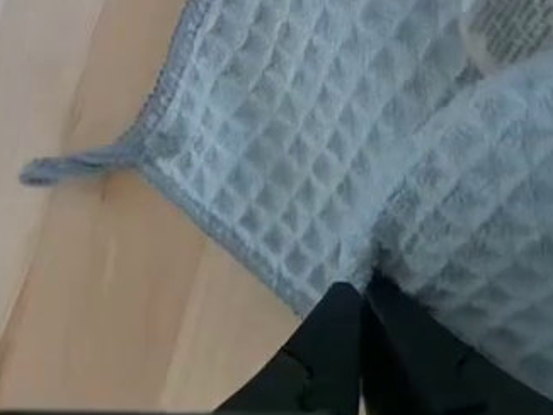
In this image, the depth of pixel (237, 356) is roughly 133 mm.
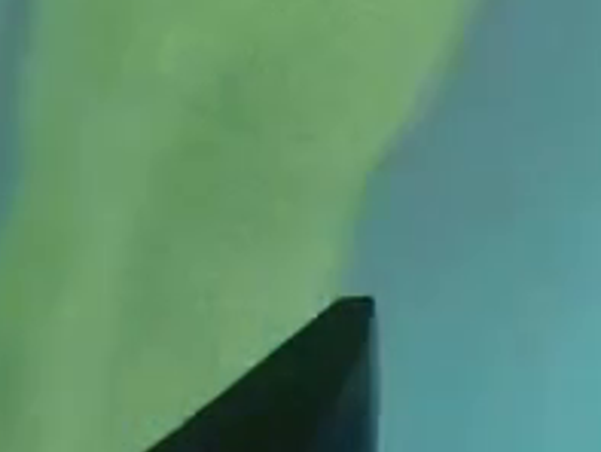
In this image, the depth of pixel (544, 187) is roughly 191 mm.
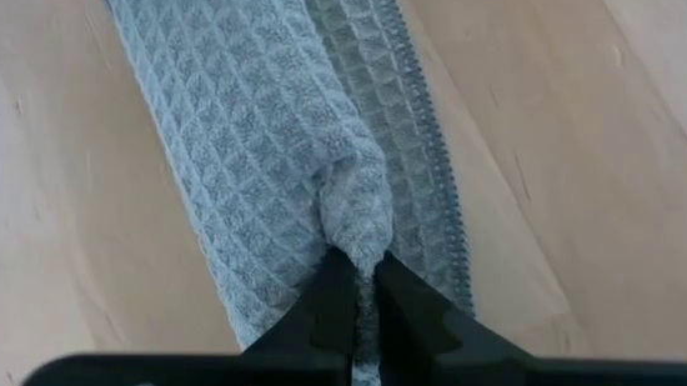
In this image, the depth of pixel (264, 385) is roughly 35 mm.
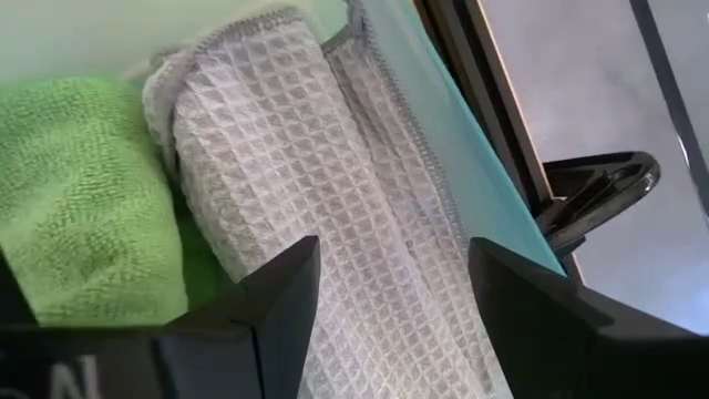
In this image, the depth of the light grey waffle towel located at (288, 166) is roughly 136 mm.
